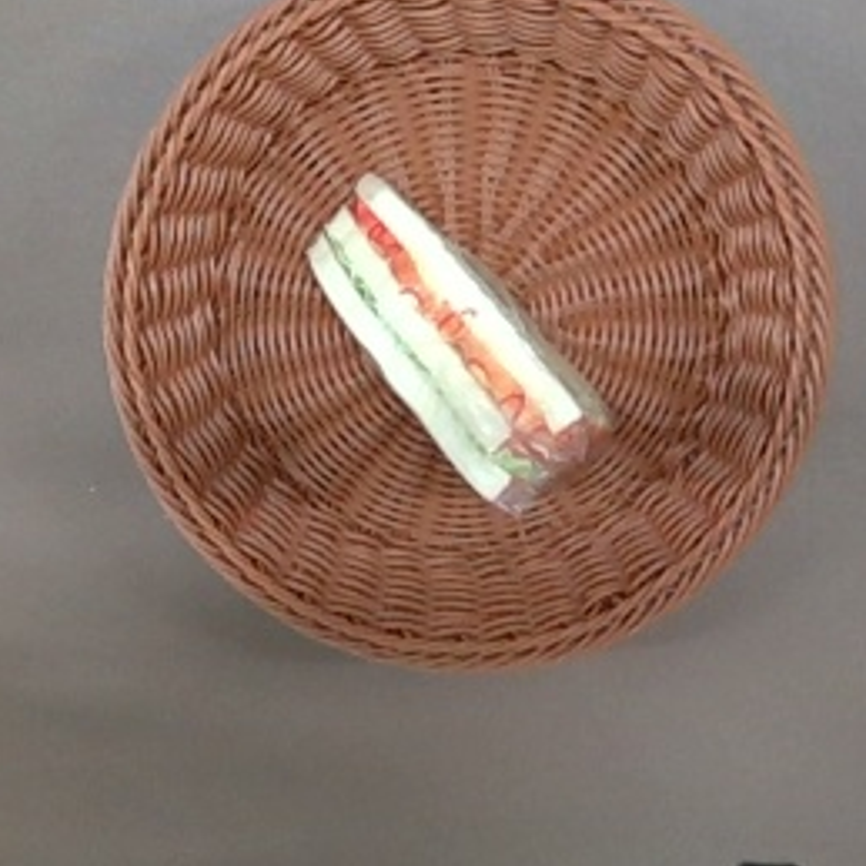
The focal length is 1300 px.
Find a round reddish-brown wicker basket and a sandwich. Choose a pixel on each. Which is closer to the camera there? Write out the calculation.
Round reddish-brown wicker basket: pixel (269, 152), depth ≈ 54.8 cm
Sandwich: pixel (453, 349), depth ≈ 48.1 cm
Compare the depths: 48.1 < 54.8
Answer: sandwich
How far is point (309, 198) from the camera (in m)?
0.55
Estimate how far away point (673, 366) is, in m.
0.57
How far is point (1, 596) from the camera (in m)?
0.61
